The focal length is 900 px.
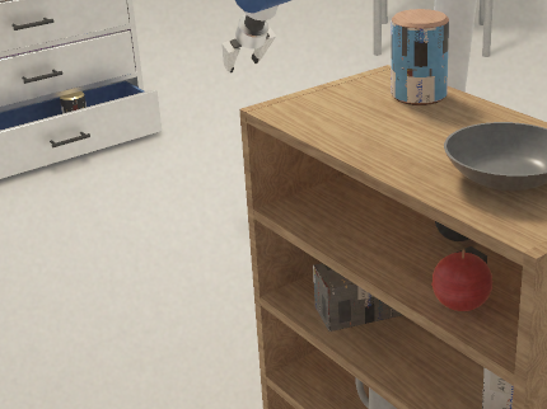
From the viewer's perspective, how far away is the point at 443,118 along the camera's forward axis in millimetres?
1121

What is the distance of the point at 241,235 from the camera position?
81.56 inches

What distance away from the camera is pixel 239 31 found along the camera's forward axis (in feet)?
6.221

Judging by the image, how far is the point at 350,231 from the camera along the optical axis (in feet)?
3.835

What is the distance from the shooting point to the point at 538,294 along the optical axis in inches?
33.08

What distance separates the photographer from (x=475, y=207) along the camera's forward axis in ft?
2.989

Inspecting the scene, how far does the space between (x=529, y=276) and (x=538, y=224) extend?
0.068m

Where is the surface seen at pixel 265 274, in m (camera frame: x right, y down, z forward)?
(-0.011, 0.100, 1.296)

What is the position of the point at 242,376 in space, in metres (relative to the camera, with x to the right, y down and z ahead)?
(-0.054, 0.305, 1.624)

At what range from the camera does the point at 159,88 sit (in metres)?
2.954

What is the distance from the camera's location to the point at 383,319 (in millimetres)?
1234
